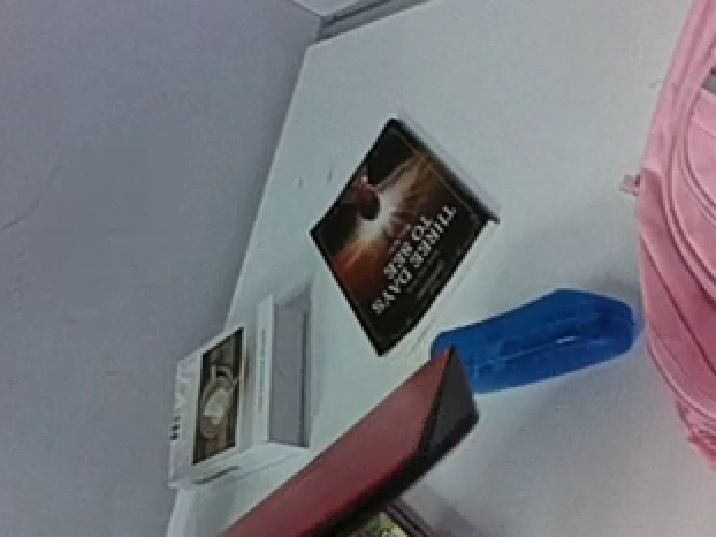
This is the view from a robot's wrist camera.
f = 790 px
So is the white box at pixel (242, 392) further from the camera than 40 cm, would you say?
yep
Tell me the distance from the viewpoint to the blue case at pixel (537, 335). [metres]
about 0.479 m
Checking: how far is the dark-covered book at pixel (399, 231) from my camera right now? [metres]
about 0.703 m
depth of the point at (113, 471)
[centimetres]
about 91.2 cm
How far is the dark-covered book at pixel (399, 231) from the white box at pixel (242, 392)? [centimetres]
about 23.0 cm
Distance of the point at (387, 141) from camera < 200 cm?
yep
